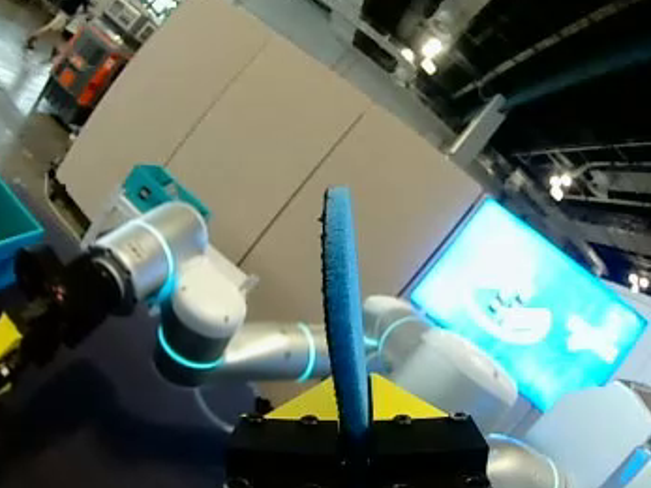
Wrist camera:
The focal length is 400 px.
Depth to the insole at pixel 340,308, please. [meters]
0.09
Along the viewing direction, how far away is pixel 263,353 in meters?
0.58
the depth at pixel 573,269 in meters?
1.56
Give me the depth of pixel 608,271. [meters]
6.20
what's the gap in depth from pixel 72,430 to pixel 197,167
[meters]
1.74
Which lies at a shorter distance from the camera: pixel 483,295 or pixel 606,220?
pixel 483,295
